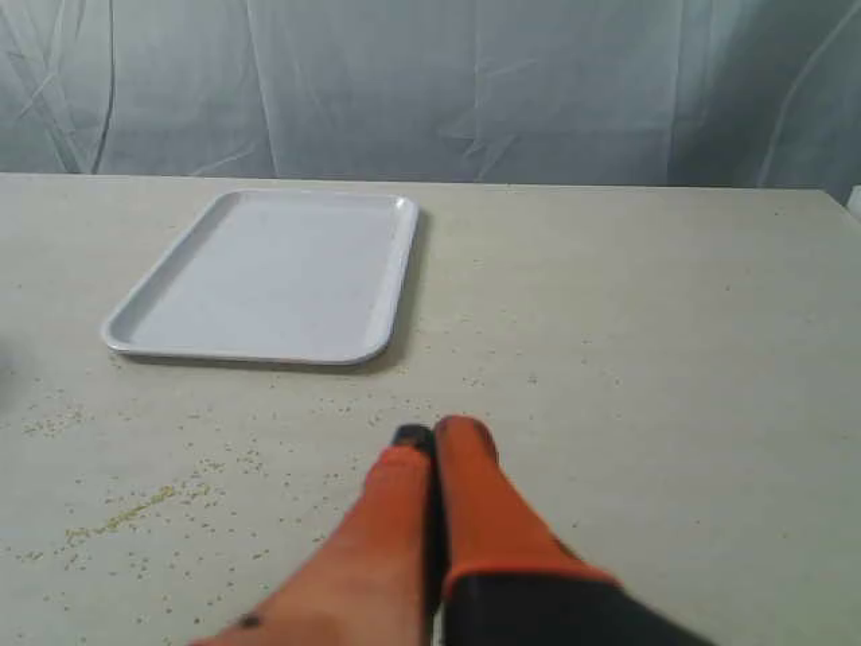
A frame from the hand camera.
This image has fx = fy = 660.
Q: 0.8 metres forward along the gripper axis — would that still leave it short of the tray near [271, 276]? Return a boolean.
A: false
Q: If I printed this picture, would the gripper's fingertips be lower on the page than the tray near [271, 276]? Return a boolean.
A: true
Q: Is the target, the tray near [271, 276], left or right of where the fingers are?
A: left
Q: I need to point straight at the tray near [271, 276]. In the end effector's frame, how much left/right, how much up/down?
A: left by 0.121 metres; down by 0.095 metres
